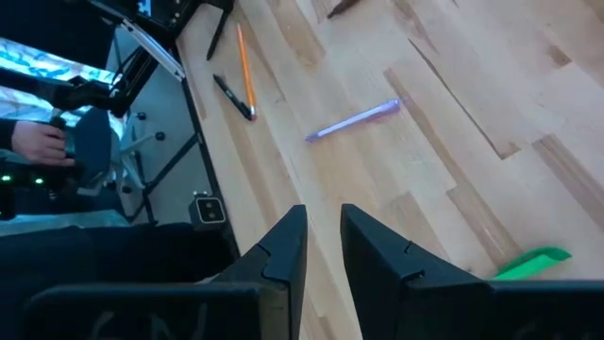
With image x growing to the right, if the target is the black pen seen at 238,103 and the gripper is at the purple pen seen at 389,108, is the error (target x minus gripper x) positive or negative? negative
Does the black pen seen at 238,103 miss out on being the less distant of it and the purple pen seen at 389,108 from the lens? yes
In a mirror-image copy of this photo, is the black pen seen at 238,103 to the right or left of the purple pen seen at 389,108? right
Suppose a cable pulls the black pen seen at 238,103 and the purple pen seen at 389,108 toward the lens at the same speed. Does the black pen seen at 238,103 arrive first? no
